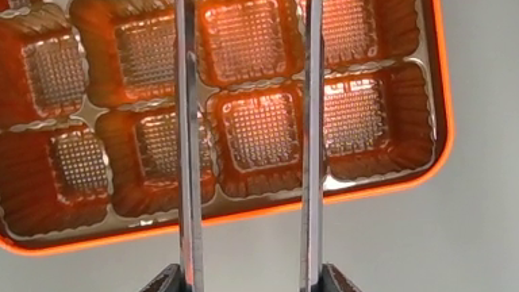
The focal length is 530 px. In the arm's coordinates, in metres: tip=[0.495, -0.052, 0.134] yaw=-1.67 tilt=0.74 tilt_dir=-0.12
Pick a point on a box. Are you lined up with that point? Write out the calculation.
Box: pixel (56, 70)
Spot straight below the gripper: (250, 215)
Error right in the picture ≈ -0.088 m
Error up in the picture ≈ 0.068 m
Picture right, in the arm's axes = (cos(yaw), sin(yaw)) = (cos(-1.67), sin(-1.67)) = (-0.099, -0.995)
Picture up, in the arm's axes = (-sin(yaw), cos(yaw)) = (0.995, -0.099)
Move = error right × picture right + error up × picture up = -0.088 × (-0.099, -0.995) + 0.068 × (0.995, -0.099) = (0.076, 0.081) m
New position = tip + move = (0.495, -0.052) + (0.076, 0.081) = (0.571, 0.029) m
Length of the move = √(0.076² + 0.081²) = 0.111 m
Lined up (within 0.02 m)? 0.111 ≥ 0.02, so no
